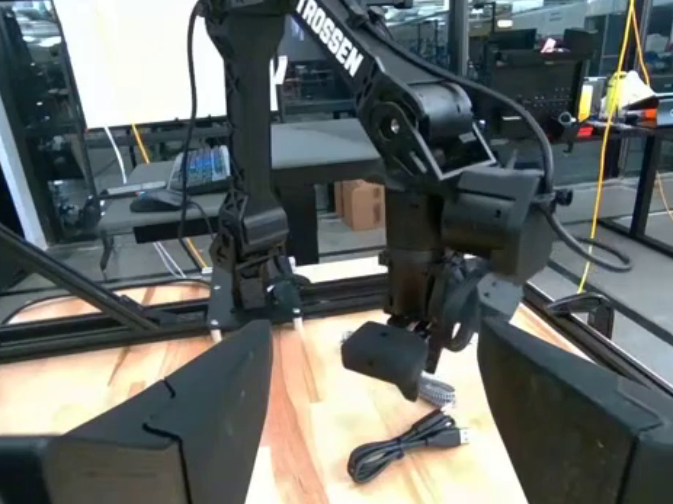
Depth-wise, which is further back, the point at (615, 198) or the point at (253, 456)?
the point at (615, 198)
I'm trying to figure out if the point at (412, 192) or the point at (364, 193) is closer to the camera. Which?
the point at (412, 192)
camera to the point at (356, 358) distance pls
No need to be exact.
383 mm
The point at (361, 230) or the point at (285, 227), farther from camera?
the point at (361, 230)
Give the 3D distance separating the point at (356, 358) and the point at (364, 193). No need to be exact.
2926 mm
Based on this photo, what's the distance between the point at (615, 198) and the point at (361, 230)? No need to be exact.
2103 mm
